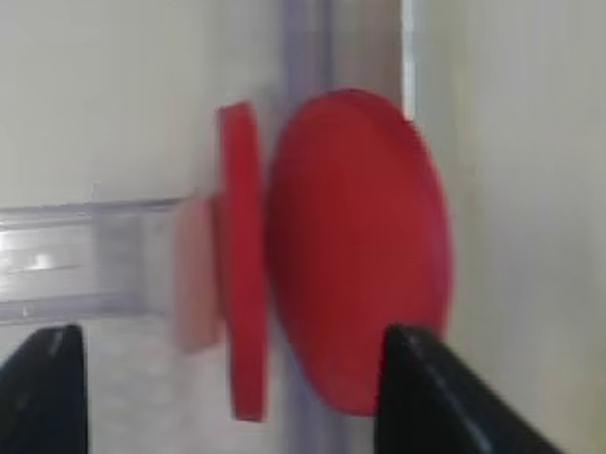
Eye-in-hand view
Input: Can you tell if the spot at (x=503, y=172) is more than 0.7 m away from the camera?
Output: No
Input: Can you tell if the spot at (x=492, y=110) is more than 0.2 m away from the camera?
Output: Yes
Input: Can you tell if the spot at (x=460, y=312) is more than 0.2 m away from the camera?
Output: Yes
Input: Can you tell if the spot at (x=240, y=217) is more than 0.09 m away from the camera?
Output: Yes
Input: Can you tell if the spot at (x=213, y=182) is more than 0.55 m away from the camera?
Output: No
